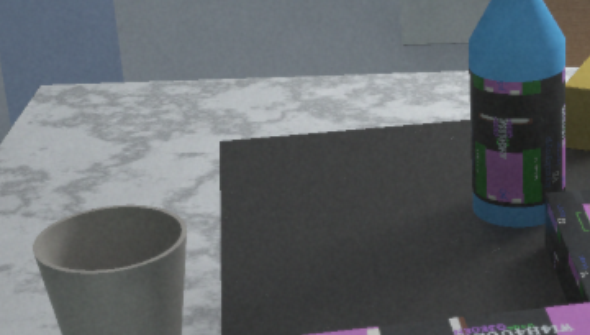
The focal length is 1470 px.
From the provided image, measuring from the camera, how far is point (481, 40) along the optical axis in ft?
3.186

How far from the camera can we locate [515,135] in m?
0.978

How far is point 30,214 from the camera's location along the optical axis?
1.088 meters

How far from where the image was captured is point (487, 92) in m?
0.976

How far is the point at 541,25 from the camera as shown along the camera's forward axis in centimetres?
96.1

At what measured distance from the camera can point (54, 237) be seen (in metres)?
0.865
